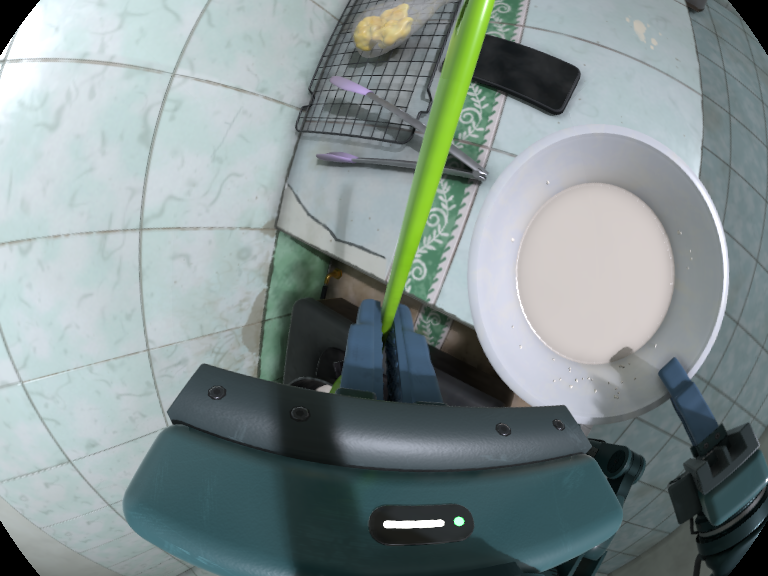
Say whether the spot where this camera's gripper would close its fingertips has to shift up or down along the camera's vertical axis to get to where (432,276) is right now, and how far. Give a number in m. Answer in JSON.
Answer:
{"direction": "up", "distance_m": 0.030}

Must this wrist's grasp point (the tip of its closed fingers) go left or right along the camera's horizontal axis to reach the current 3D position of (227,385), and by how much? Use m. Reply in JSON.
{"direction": "left", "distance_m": 0.037}

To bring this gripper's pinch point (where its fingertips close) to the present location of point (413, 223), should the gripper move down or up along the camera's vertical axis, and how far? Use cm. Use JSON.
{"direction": "up", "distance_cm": 3.9}

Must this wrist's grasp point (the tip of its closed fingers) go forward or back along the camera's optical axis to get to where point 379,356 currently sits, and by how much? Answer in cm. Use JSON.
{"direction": "back", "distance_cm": 5.1}

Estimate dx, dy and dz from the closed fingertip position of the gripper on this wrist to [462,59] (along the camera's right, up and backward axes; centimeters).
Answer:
(2.3, 8.0, 9.8)

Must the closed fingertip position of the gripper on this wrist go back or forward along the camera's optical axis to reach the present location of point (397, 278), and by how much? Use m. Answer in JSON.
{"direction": "back", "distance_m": 0.042}

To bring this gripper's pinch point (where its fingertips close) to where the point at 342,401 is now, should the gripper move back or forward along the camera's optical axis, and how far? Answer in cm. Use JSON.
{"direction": "back", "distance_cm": 9.2}

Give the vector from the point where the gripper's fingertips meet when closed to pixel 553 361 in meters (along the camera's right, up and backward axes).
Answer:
(0.156, -0.051, -0.056)

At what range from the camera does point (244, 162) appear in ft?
1.13

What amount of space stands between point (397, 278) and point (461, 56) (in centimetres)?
8.4

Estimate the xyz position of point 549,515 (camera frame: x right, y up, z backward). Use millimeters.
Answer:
(34, -47, -34)

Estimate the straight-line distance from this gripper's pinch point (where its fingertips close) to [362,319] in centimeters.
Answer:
2.8

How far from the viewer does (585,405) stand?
16.8 cm

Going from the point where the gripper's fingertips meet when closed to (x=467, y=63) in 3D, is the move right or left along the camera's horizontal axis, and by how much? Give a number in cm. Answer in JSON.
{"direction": "right", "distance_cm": 2.4}

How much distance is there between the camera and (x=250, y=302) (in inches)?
18.79

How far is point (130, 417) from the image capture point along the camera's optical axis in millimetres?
295

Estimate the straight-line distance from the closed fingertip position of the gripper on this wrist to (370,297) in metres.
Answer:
0.44

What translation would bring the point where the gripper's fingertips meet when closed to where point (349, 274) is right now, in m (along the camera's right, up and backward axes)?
(-0.078, 0.047, -0.461)
